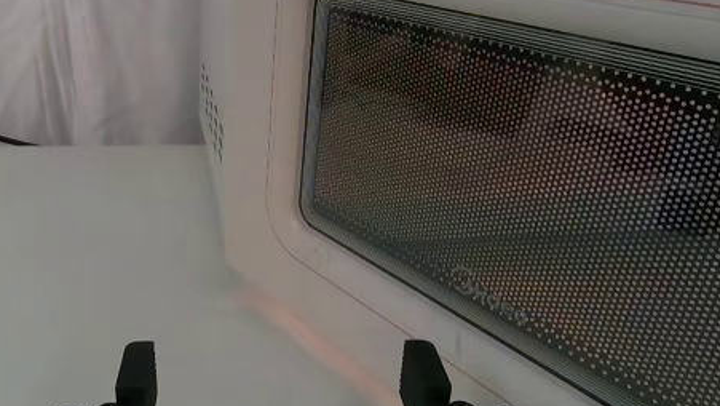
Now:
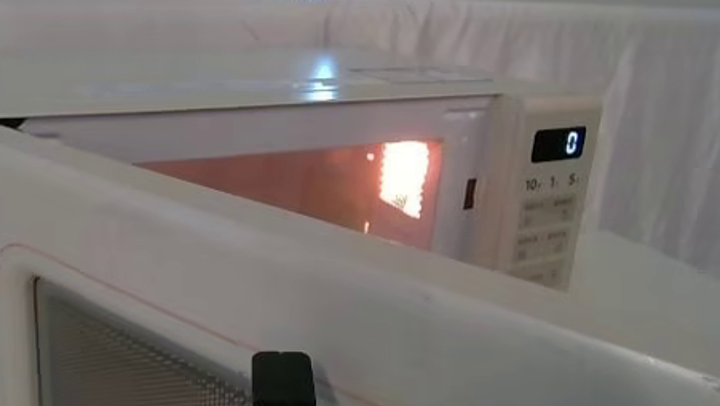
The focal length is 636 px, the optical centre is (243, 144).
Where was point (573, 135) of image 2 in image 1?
out of view
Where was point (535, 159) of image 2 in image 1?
out of view
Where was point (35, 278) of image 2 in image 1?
out of view
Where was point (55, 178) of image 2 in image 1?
out of view
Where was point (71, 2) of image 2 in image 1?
out of view
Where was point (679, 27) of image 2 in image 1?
out of view
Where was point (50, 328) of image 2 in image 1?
[331, 33]
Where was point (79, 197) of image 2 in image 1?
out of view
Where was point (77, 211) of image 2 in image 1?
out of view
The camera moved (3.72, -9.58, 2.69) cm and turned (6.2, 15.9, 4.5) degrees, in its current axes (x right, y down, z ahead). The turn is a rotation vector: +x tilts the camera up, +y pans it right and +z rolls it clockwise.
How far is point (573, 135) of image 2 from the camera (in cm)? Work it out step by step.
Same point in image 1: out of view, so can't triangulate
Depth ≈ 44.8 cm
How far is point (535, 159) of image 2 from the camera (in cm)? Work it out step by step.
Same point in image 1: out of view, so can't triangulate
Depth ≈ 43.6 cm
